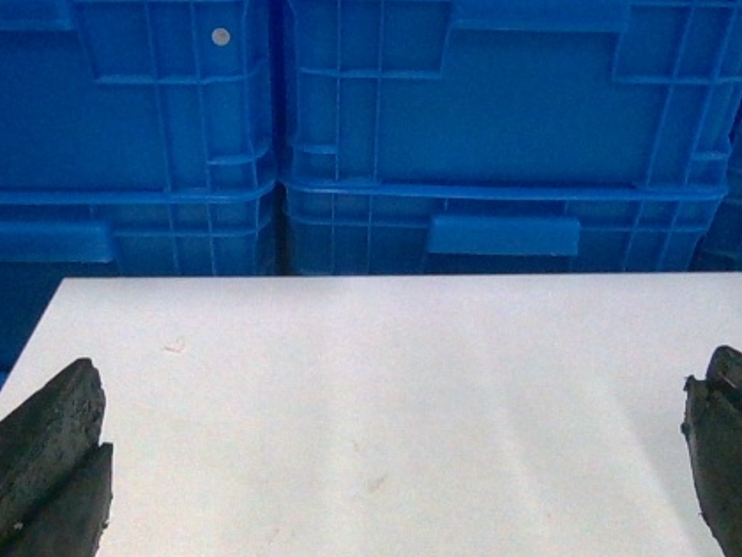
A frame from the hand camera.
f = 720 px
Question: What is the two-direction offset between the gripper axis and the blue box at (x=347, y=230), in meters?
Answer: 0.004 m left, 0.197 m down

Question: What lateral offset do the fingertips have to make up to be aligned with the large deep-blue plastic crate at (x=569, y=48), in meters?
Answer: 0.136 m right

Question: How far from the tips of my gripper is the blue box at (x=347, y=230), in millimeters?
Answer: 417 mm

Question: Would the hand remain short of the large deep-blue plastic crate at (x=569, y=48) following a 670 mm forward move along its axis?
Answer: No

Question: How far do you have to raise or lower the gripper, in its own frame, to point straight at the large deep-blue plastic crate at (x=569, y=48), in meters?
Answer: 0.063 m down

